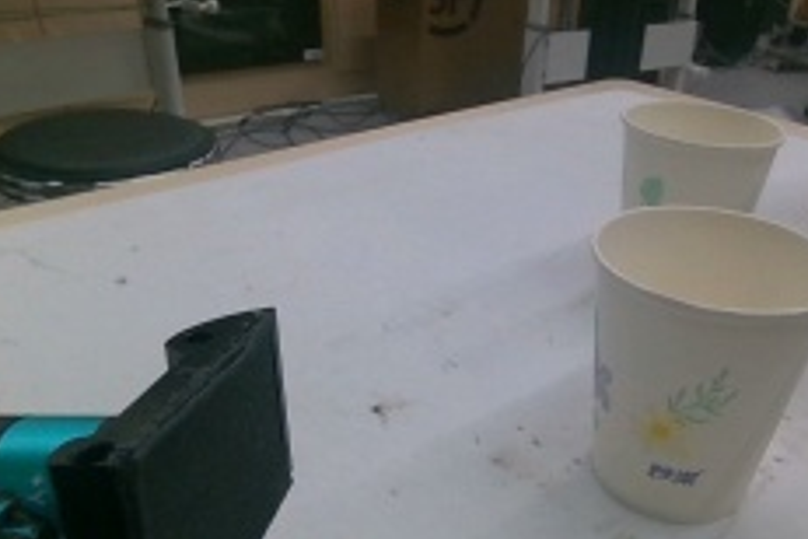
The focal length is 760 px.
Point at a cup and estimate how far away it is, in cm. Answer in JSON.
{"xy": [701, 411], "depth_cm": 21.2}
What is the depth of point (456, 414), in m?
0.280
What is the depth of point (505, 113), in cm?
62.6
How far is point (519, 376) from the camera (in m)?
0.303
